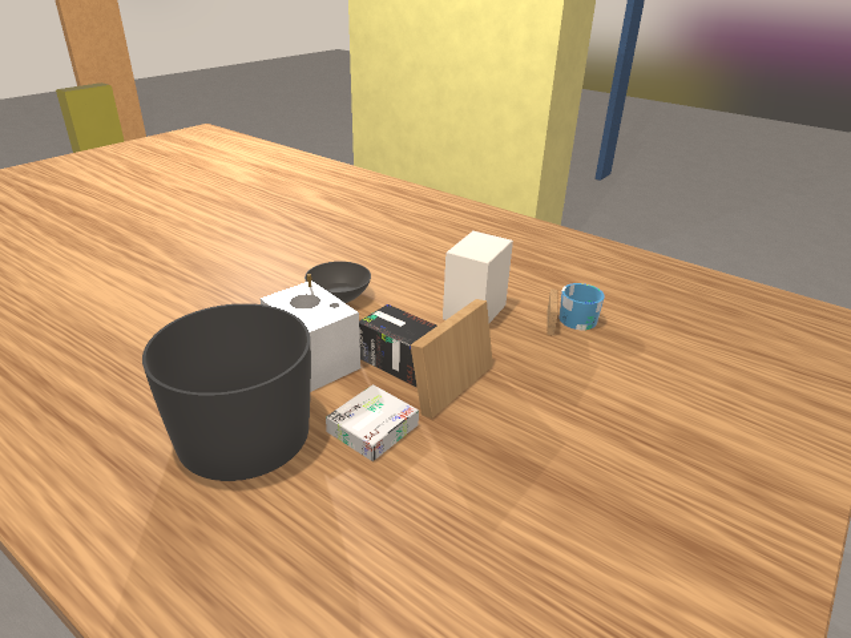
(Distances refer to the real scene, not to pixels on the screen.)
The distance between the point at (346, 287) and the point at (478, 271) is 19 centimetres.
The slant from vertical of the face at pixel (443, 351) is 11°.
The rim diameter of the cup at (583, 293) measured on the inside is 4 centimetres.
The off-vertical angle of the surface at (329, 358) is 0°.
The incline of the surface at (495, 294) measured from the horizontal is 90°.
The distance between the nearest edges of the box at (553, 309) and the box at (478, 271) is 5 centimetres.
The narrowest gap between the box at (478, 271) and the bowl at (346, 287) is 10 centimetres.
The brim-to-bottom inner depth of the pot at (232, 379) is 10 centimetres.
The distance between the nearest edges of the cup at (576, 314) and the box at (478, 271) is 7 centimetres.
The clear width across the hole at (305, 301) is 3 centimetres.
